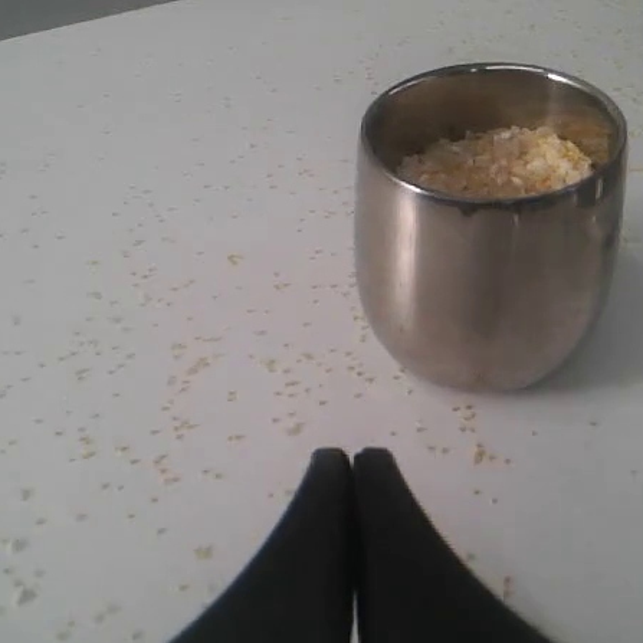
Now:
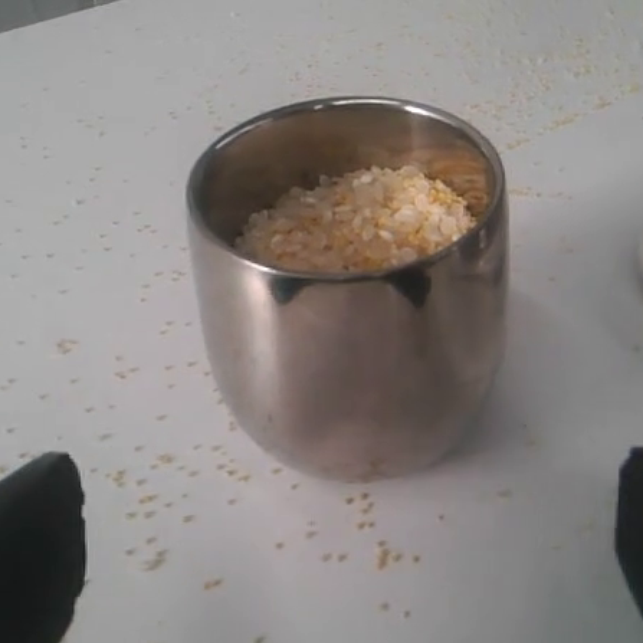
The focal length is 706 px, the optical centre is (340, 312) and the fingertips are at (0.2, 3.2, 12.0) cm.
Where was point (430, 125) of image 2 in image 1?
[567, 92]
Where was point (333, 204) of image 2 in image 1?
[474, 154]
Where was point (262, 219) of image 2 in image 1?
[413, 162]
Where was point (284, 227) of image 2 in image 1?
[430, 169]
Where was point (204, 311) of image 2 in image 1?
[359, 227]
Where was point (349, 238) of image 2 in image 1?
[485, 181]
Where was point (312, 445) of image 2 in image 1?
[433, 346]
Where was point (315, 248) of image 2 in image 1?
[455, 187]
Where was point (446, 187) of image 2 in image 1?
[575, 147]
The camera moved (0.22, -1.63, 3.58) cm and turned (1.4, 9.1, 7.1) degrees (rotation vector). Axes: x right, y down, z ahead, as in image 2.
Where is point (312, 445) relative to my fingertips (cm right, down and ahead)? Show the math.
Same point in image 1: (433, 346)
Lens distortion: small
Corrected for the turn = (433, 346) rotated by (-1.4, -9.1, -7.1) degrees = (325, 358)
Parallax in y = 358 − 445 = -87 px
Pixels from centre = 358 − 312 = 46 px
Depth = (focal length × move down − pixels from centre × move ahead) ÷ parallax = (706 × (-1.63) − 46 × 3.58) ÷ (-87) = (-1150.78 − 164.68) ÷ (-87) = -1315.46 ÷ (-87) = 15.1 cm
Right of the camera = (x − centre x) × depth ÷ focal length = (312 − 340) × 15.1 ÷ 706 = -0.6 cm
Down from the camera = (y − centre y) × depth ÷ focal length = (445 − 312) × 15.1 ÷ 706 = 2.8 cm
From the fingertips = (right, down, depth) − fingertips = (-0.6, 2.8, 15.1) − (0.2, 3.2, 12.0) = (-0.8, -0.4, 3.1) cm
Between the fingers? no
